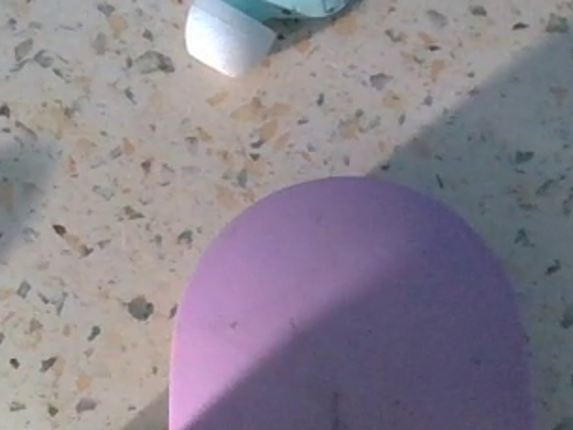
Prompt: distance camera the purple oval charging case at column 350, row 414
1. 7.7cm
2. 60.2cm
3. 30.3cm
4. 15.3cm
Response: 1.

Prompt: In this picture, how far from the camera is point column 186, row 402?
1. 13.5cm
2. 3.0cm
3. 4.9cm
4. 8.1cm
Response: 4.

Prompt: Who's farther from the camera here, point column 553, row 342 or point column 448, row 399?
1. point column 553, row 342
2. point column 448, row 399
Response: 1.

